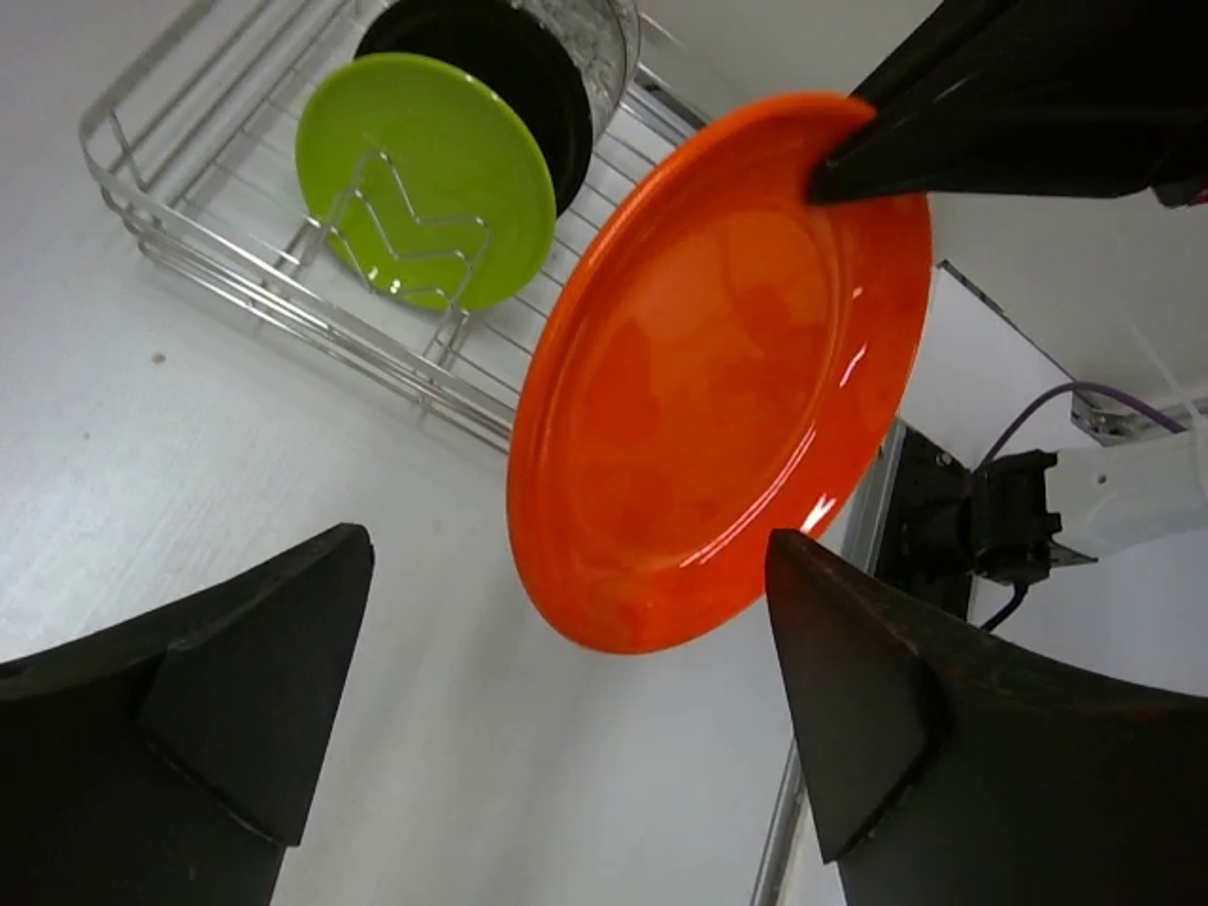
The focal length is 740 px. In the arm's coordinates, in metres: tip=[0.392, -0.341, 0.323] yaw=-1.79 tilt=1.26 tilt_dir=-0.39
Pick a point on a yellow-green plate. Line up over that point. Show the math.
Yellow-green plate: pixel (412, 112)
Going straight down, the gripper lands at: (532, 558)
Offset right in the picture ≈ -0.008 m
Offset up in the picture ≈ 0.266 m
Picture right, in the arm's axes = (cos(yaw), sin(yaw)) = (cos(-1.79), sin(-1.79)) = (-0.217, -0.976)
Picture up, in the arm's axes = (-sin(yaw), cos(yaw)) = (0.976, -0.217)
Move = offset right × picture right + offset up × picture up = -0.008 × (-0.217, -0.976) + 0.266 × (0.976, -0.217) = (0.261, -0.050) m
New position = tip + move = (0.392, -0.341) + (0.261, -0.050) = (0.653, -0.391) m
Length of the move = √(0.261² + (-0.050)²) = 0.266 m
Lined up before moving (within 0.02 m)? 0.266 ≥ 0.02, so no
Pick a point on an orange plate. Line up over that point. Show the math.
Orange plate: pixel (720, 372)
Going straight down, the gripper lands at: (532, 558)
Offset right in the picture ≈ 0.057 m
Offset up in the picture ≈ 0.059 m
Picture right, in the arm's axes = (cos(yaw), sin(yaw)) = (cos(-1.79), sin(-1.79)) = (-0.217, -0.976)
Picture up, in the arm's axes = (-sin(yaw), cos(yaw)) = (0.976, -0.217)
Move = offset right × picture right + offset up × picture up = 0.057 × (-0.217, -0.976) + 0.059 × (0.976, -0.217) = (0.045, -0.068) m
New position = tip + move = (0.392, -0.341) + (0.045, -0.068) = (0.437, -0.409) m
Length of the move = √(0.045² + (-0.068)²) = 0.082 m
Lined up before moving (within 0.02 m)? 0.082 ≥ 0.02, so no
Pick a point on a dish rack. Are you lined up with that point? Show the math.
Dish rack: pixel (185, 140)
Going straight down, the gripper lands at: (532, 558)
Offset right in the picture ≈ -0.120 m
Offset up in the picture ≈ 0.292 m
Picture right, in the arm's axes = (cos(yaw), sin(yaw)) = (cos(-1.79), sin(-1.79)) = (-0.217, -0.976)
Picture up, in the arm's axes = (-sin(yaw), cos(yaw)) = (0.976, -0.217)
Move = offset right × picture right + offset up × picture up = -0.120 × (-0.217, -0.976) + 0.292 × (0.976, -0.217) = (0.311, 0.054) m
New position = tip + move = (0.392, -0.341) + (0.311, 0.054) = (0.703, -0.287) m
Length of the move = √(0.311² + 0.054²) = 0.316 m
Lined up (within 0.02 m)? 0.316 ≥ 0.02, so no
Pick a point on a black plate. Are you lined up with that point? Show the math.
Black plate: pixel (487, 38)
Going straight down, the gripper lands at: (532, 558)
Offset right in the picture ≈ 0.028 m, after correcting for the viewing angle (in raw pixels, the point is left of the landing spot)
Offset up in the picture ≈ 0.327 m
Picture right, in the arm's axes = (cos(yaw), sin(yaw)) = (cos(-1.79), sin(-1.79)) = (-0.217, -0.976)
Picture up, in the arm's axes = (-sin(yaw), cos(yaw)) = (0.976, -0.217)
Move = offset right × picture right + offset up × picture up = 0.028 × (-0.217, -0.976) + 0.327 × (0.976, -0.217) = (0.313, -0.098) m
New position = tip + move = (0.392, -0.341) + (0.313, -0.098) = (0.705, -0.439) m
Length of the move = √(0.313² + (-0.098)²) = 0.328 m
Lined up (within 0.02 m)? 0.328 ≥ 0.02, so no
